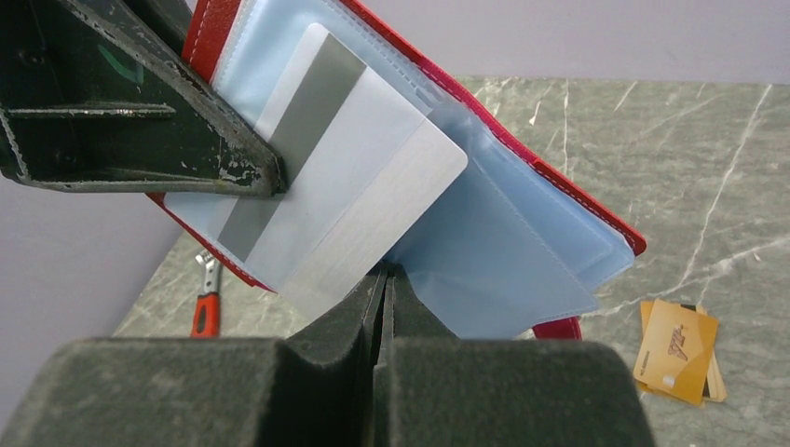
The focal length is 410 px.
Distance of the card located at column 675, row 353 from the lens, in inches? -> 14.8 in
